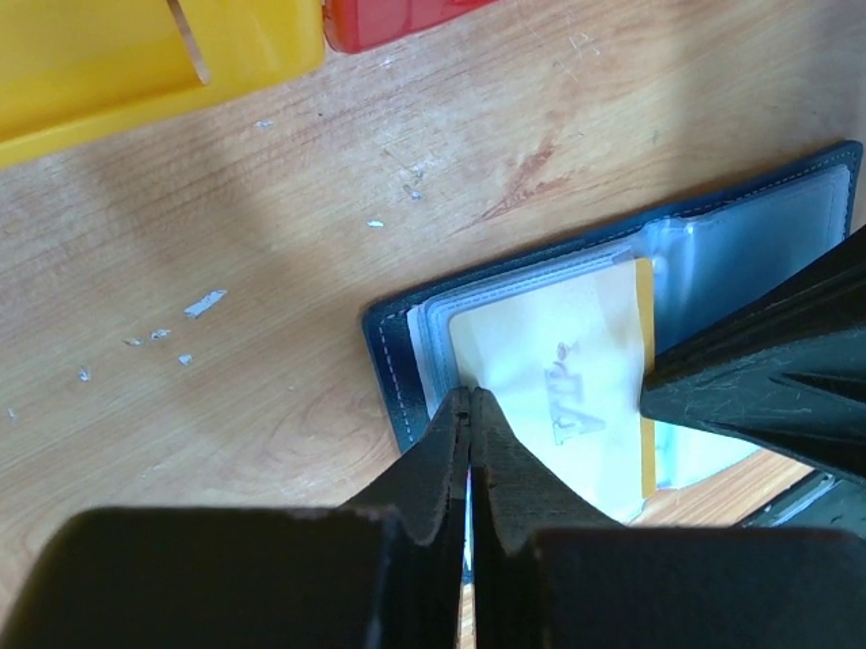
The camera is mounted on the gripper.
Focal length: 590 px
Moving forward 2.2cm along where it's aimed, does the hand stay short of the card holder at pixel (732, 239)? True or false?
True
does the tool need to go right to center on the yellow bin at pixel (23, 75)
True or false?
False
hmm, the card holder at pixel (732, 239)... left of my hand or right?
Right
